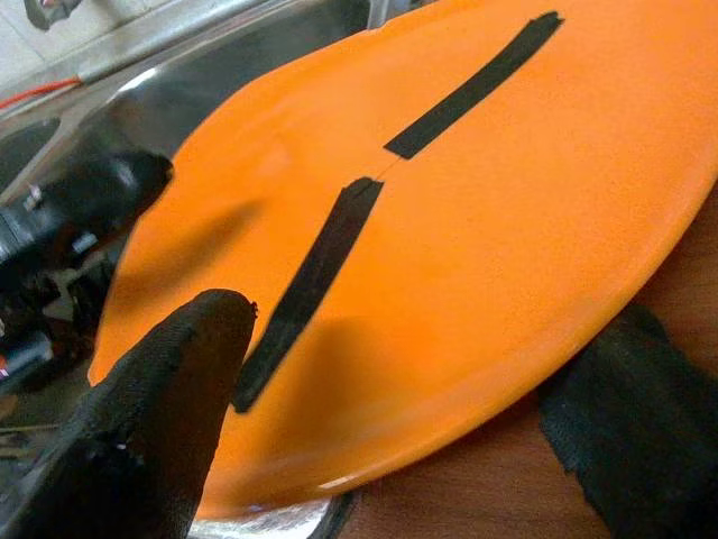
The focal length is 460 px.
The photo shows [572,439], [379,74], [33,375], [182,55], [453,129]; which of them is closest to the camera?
[572,439]

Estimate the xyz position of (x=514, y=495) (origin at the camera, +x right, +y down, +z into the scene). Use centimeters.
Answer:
(3.0, 4.4, 8.6)

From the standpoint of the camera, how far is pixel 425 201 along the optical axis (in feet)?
0.43

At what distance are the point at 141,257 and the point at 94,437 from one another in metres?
0.15

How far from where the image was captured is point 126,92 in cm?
47.6

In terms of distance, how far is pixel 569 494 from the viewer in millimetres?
83

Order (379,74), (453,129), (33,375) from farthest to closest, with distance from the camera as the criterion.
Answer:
(379,74)
(33,375)
(453,129)

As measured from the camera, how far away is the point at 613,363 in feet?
0.23

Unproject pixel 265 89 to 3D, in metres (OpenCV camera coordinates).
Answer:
(-0.051, -0.097, 0.250)

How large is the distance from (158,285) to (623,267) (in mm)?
161

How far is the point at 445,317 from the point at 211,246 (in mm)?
116

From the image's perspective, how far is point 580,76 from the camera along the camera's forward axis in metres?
0.13

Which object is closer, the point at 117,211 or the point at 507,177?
the point at 507,177

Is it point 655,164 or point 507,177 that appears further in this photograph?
point 507,177

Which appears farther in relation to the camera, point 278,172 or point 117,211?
point 278,172

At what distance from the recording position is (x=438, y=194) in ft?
0.43

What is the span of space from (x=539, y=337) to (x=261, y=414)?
0.223ft

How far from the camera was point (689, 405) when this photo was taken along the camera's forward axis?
0.06 metres

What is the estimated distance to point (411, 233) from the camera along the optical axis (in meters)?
0.13

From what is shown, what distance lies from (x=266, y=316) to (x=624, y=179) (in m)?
0.10

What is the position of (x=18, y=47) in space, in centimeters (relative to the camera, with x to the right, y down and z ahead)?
(-43.8, -28.1, 58.5)

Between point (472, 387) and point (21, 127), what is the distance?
0.67m

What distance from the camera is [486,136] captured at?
13.5cm
